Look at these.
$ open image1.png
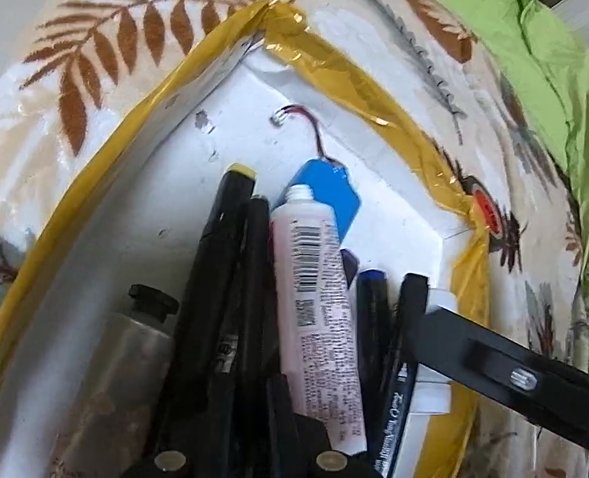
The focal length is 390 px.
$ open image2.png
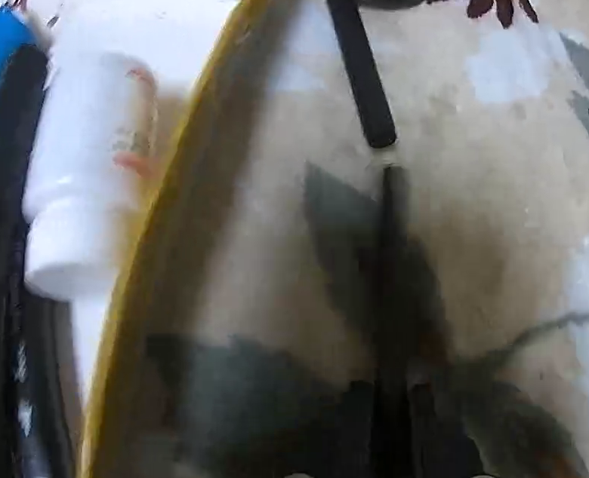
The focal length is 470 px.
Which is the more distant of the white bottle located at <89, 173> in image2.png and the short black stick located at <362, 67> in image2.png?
the short black stick
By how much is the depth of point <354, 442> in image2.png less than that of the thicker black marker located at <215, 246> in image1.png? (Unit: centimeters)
5.3 cm
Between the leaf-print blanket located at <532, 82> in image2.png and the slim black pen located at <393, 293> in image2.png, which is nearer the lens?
the slim black pen
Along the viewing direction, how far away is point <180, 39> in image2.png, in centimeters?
15.9 cm
